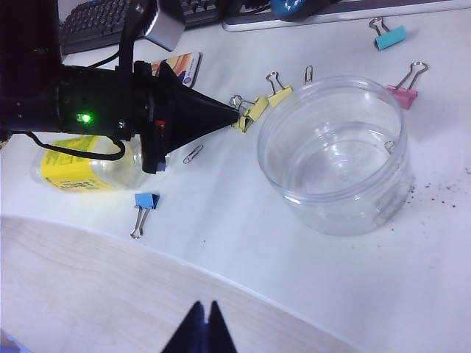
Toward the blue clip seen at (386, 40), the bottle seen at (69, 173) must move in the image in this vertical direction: up.
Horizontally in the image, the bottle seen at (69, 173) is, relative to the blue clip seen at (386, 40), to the left.
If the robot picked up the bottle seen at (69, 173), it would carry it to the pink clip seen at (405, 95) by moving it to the right in the frame.
